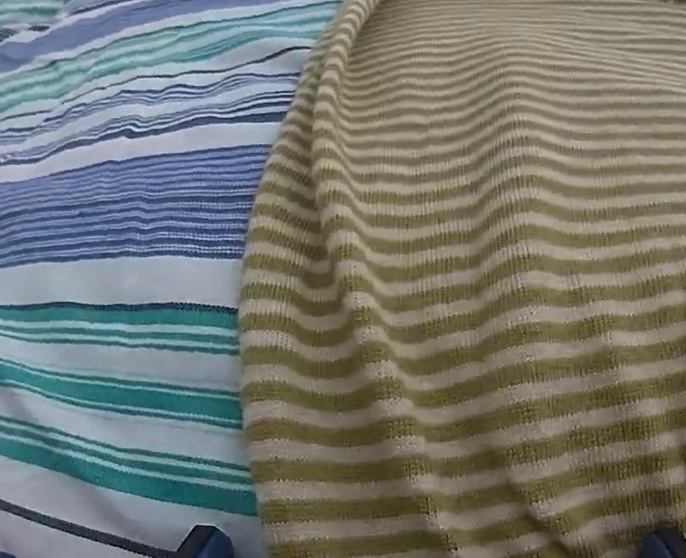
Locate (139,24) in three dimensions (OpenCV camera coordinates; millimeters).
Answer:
(-131, -162, 310)

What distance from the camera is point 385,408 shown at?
0.351ft

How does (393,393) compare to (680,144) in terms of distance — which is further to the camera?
(680,144)

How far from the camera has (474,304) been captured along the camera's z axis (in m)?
0.12

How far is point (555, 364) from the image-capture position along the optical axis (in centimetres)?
10.5

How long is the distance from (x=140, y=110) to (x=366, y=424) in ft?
0.59

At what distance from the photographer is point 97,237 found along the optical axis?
0.542ft

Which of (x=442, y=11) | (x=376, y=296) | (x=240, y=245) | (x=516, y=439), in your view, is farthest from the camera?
(x=442, y=11)

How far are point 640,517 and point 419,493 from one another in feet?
0.14

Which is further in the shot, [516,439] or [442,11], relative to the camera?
[442,11]

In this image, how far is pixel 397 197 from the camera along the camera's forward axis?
0.14 m

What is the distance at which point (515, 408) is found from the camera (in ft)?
0.34

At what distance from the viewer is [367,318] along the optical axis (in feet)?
0.39

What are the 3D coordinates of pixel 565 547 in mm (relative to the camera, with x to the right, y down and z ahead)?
(40, 49, 88)

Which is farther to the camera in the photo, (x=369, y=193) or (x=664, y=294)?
(x=369, y=193)

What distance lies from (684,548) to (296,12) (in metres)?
0.28

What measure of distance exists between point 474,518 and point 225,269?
0.09 m

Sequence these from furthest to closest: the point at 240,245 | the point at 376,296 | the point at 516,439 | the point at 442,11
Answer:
the point at 442,11, the point at 240,245, the point at 376,296, the point at 516,439

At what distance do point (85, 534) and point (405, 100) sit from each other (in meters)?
0.15

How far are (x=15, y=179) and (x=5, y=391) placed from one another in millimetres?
116

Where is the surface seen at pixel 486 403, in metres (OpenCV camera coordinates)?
(0.028, 0.024, 0.104)

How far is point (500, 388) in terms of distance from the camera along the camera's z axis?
0.10m

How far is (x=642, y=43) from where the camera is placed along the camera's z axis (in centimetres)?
18.6
